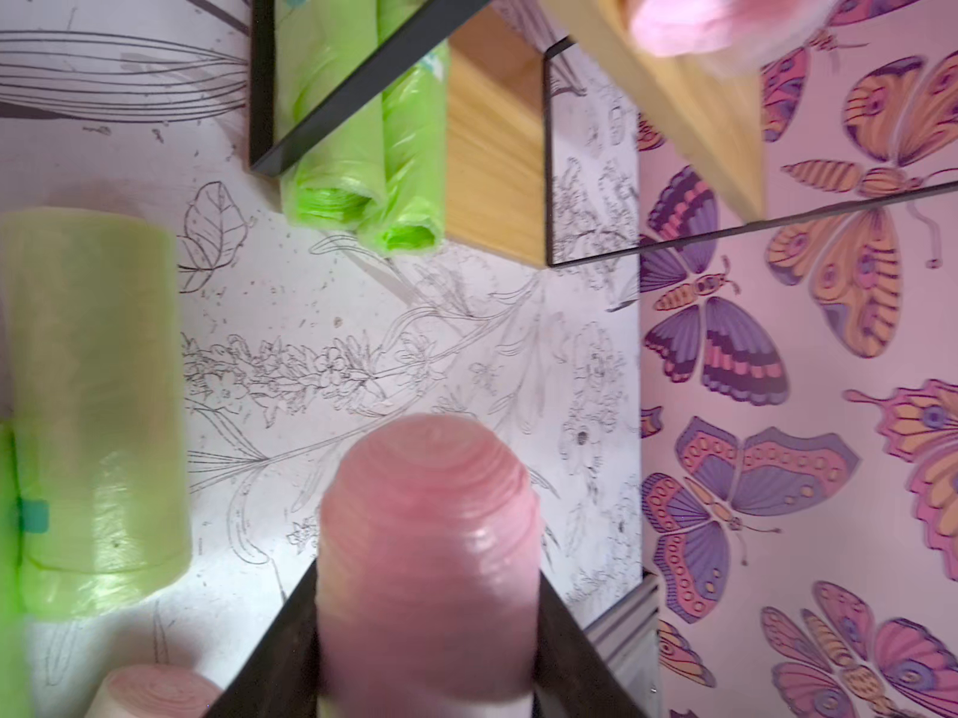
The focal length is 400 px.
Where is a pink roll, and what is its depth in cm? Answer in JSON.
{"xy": [430, 512], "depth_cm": 6.5}
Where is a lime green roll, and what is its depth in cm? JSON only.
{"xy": [327, 31], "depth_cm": 18.9}
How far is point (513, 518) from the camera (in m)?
0.069
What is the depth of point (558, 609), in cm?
7.5
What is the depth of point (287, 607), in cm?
7.6
